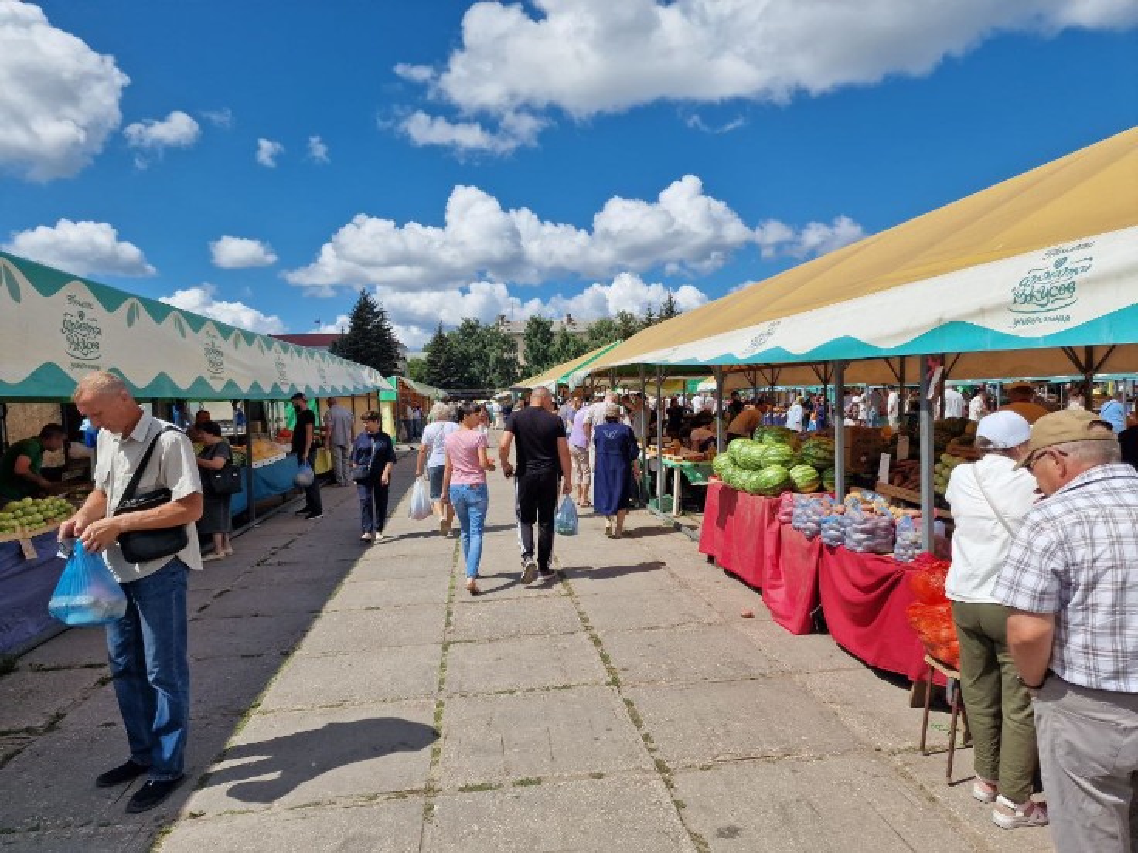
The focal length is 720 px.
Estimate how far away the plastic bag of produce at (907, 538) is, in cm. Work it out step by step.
Endpoints: (907, 514), (907, 562)
Actual size ≈ 29.8 cm
Size in the image = 562 - 514 = 48 px
Distance from the camera = focal length · actual size / size in the image = 720 · 29.8 / 48 = 447.0 cm
